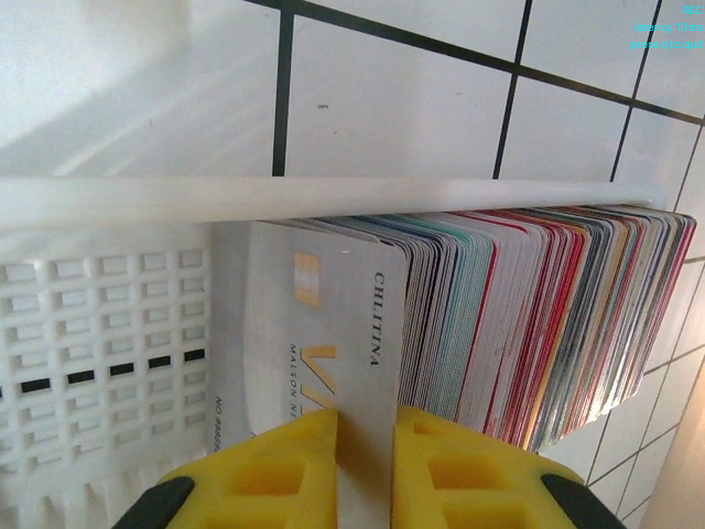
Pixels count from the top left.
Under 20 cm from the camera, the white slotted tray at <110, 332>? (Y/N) Y
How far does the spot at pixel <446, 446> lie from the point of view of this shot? 7.2 cm
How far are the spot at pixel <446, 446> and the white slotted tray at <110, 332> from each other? 8.9 cm
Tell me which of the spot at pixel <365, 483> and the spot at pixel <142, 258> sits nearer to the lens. the spot at pixel <365, 483>
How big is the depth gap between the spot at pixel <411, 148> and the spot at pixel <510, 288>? 5.1 cm
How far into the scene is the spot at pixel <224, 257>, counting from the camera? 11.3 cm
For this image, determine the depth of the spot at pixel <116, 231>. 10.5 cm
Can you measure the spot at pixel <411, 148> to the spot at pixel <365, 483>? 11.1 cm
